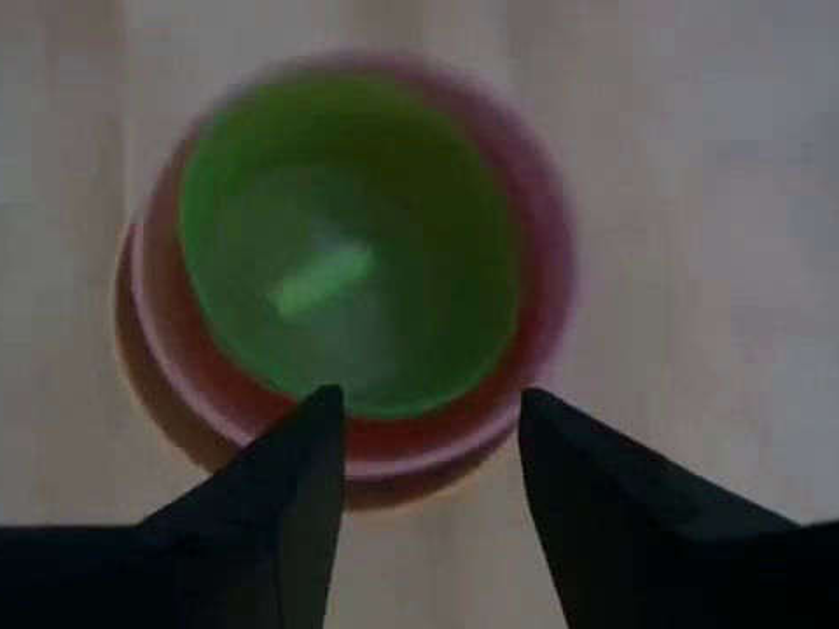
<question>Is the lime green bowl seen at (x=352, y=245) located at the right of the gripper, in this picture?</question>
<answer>no</answer>
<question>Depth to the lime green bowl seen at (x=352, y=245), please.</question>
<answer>~239 mm</answer>
